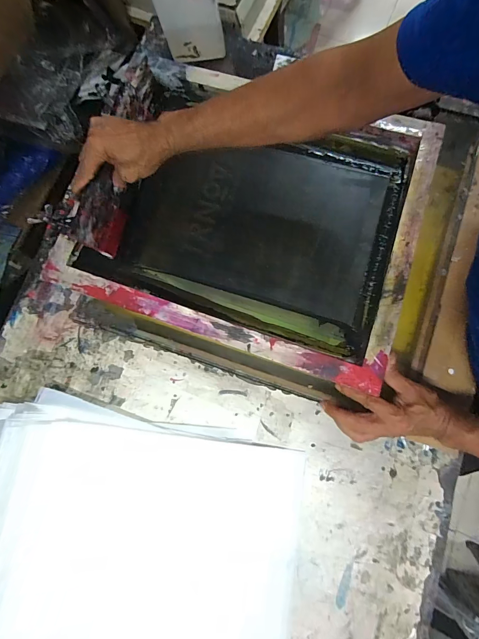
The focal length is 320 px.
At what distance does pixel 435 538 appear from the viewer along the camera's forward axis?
45.0 cm

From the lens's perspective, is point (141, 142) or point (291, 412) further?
point (291, 412)

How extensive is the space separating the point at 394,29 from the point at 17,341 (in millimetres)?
630

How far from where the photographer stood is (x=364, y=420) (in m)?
0.420

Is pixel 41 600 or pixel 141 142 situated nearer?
pixel 141 142

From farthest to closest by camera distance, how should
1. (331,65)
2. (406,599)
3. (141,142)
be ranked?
(406,599) > (141,142) > (331,65)

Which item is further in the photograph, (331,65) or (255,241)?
(255,241)

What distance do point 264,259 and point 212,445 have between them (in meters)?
0.282

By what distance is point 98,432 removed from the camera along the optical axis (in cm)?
51.5

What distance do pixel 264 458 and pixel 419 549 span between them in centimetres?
23.9

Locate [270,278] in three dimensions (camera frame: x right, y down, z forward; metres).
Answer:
(0.051, -0.066, 0.481)

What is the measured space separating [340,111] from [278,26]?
0.564 metres

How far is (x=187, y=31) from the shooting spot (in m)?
0.489

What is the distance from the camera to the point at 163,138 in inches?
15.29

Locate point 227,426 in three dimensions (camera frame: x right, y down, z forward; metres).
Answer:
(-0.011, 0.149, 0.502)

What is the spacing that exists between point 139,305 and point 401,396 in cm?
37.6

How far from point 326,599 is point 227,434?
0.246 metres

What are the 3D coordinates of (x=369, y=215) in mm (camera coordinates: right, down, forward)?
(203, -163, 460)

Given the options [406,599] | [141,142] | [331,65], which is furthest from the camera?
[406,599]

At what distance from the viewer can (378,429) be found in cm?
41.8

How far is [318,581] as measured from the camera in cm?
47.0

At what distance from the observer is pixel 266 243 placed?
48.9cm

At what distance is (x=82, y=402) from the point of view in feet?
1.712
